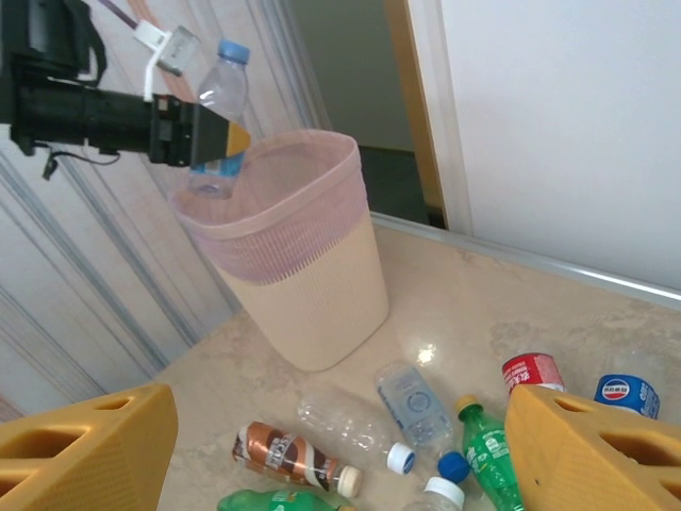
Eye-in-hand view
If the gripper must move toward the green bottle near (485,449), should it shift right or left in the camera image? right
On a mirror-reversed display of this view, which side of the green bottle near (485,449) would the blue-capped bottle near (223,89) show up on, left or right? right
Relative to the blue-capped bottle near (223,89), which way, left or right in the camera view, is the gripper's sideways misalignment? right
